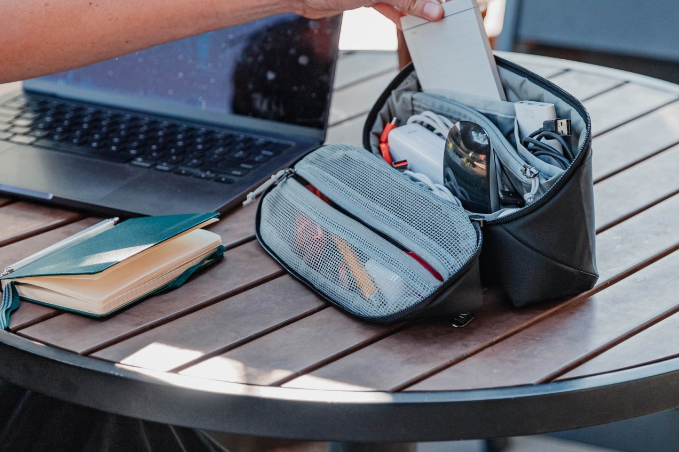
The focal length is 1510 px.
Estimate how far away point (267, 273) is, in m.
1.311
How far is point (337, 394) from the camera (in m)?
1.136
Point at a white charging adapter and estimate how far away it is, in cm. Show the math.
Location: (418, 151)
Opposite edges: (393, 129), (443, 176)
Span in pixels = √((443 - 393)² + (176 - 129)²) = 69 px
Physical span ≈ 6.2 cm
Depth = focal length · physical span / span in pixels = 1510 · 6.2 / 69 = 135.7 cm
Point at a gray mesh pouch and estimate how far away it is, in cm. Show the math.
Location: (371, 237)
Opposite edges: (268, 190), (480, 290)
Span in pixels = √((480 - 268)² + (290 - 190)²) = 234 px
Physical span ≈ 19.5 cm
Depth = focal length · physical span / span in pixels = 1510 · 19.5 / 234 = 125.8 cm
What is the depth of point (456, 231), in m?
1.225
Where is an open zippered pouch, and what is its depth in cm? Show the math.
Location: (428, 231)
Opposite edges: (258, 238), (590, 192)
Span in pixels = √((590 - 258)² + (238 - 192)²) = 335 px
Physical span ≈ 27.9 cm
Depth = focal length · physical span / span in pixels = 1510 · 27.9 / 335 = 125.8 cm
